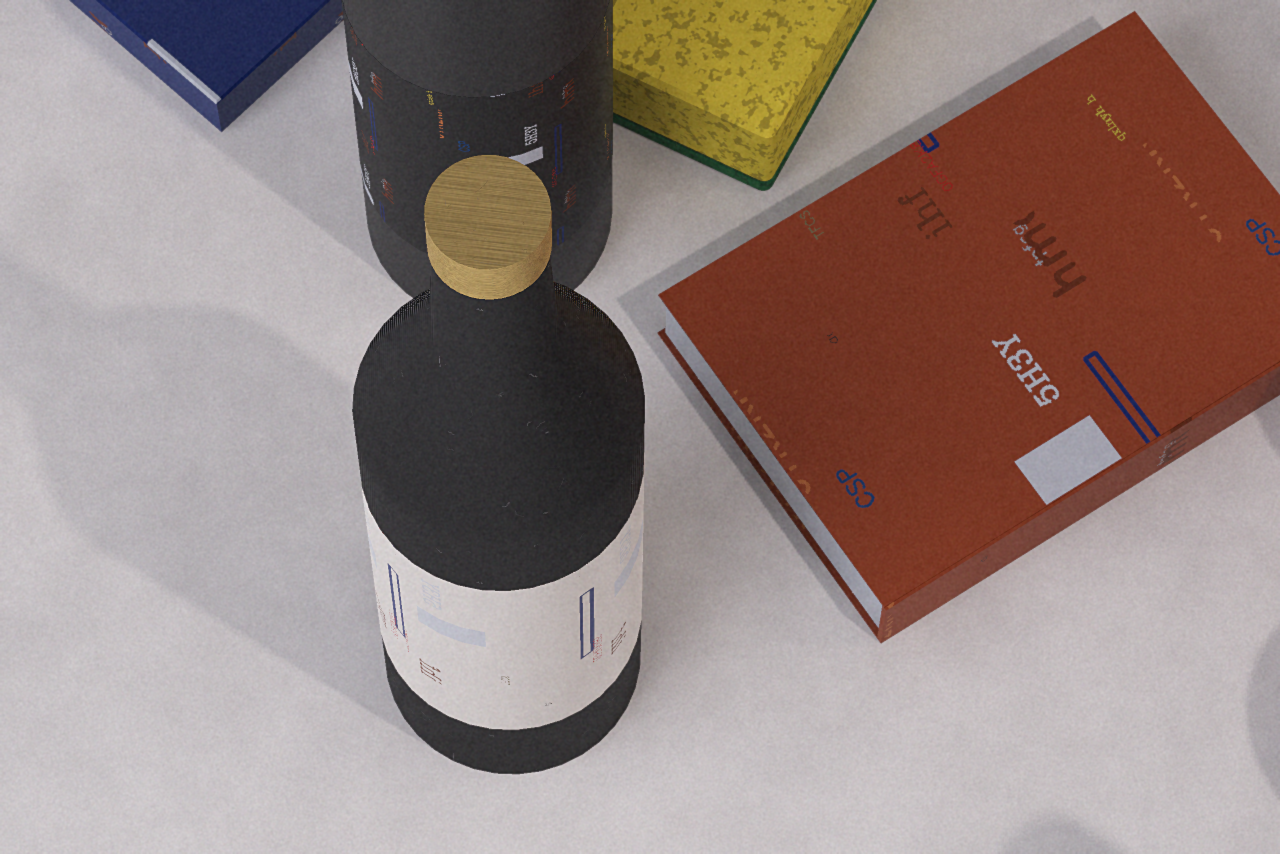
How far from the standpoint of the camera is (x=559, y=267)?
1.381m

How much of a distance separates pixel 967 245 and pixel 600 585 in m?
0.209

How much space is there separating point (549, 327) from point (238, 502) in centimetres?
27.3

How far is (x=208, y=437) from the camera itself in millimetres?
1384

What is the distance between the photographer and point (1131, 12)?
56.80 inches

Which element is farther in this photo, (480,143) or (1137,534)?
(1137,534)

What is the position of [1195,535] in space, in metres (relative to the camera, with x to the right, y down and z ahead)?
(0.167, 0.033, 1.373)

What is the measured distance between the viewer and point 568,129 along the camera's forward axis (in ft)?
4.270

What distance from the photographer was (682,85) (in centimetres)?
138.7

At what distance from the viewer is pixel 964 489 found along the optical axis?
1348 millimetres

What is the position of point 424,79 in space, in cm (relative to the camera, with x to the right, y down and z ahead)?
(-5.9, -9.5, 125.7)

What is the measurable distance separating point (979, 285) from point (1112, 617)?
0.107 m

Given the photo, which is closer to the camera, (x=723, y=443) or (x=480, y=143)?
(x=480, y=143)

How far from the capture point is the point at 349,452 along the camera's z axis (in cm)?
138.2

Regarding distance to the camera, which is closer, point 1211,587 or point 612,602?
point 612,602

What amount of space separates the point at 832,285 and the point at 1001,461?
75 millimetres

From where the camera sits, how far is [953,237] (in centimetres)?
138.0

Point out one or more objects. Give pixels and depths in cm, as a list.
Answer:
- bottle (503,487): 115.8 cm
